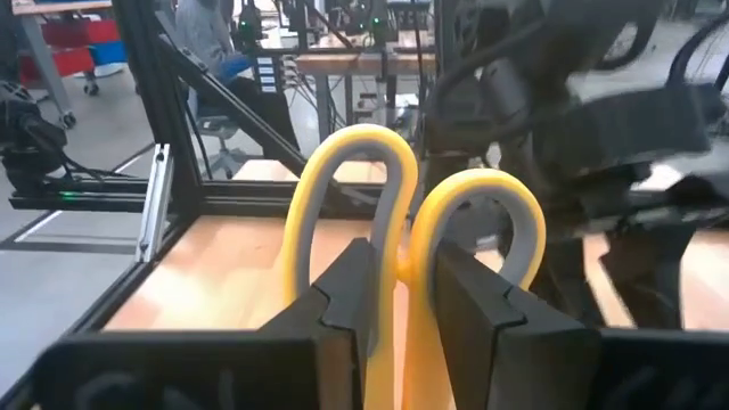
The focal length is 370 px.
Looking at the point at column 66, row 272 and the point at column 605, row 223, the camera sits closer to the point at column 605, row 223.
From the lens, the point at column 91, row 270 is about 41 centimetres away.
The point at column 532, row 23 appears at a camera distance of 20 centimetres.
Measured from the camera, the point at column 616, row 23 is 17 centimetres away.
The distance from the camera to the point at column 50, row 331 comes out to 33 centimetres.
The distance from the point at column 532, row 23 to the point at column 91, row 270 is 48 centimetres.
